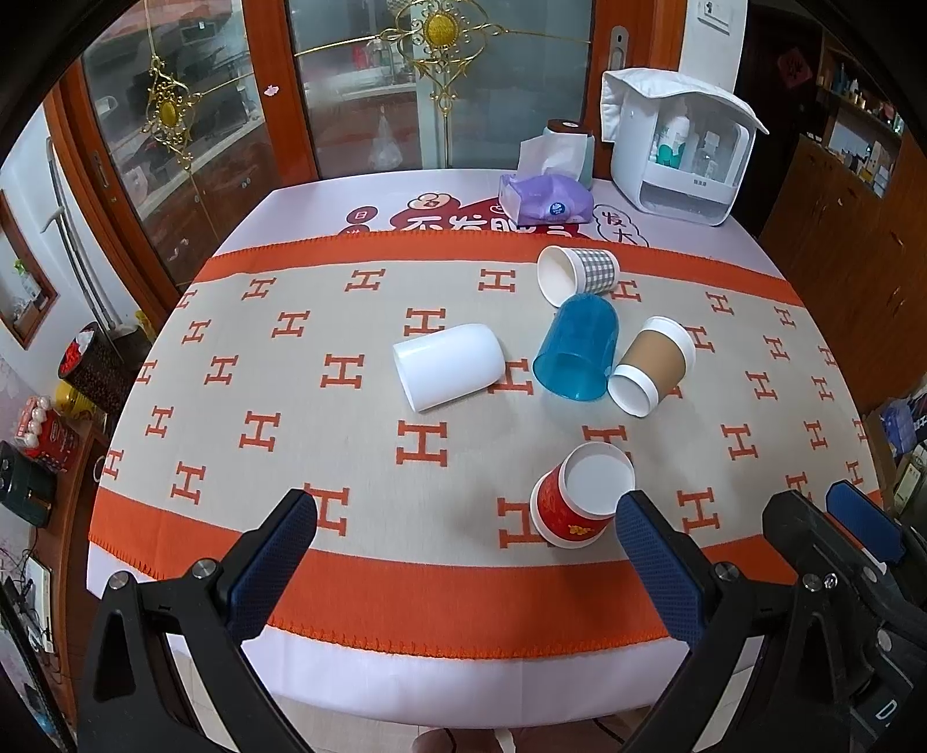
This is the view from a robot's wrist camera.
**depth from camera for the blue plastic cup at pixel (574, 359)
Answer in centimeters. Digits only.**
30.1

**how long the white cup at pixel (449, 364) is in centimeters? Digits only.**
9.4

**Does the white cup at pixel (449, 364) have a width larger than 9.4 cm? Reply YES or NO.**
NO.

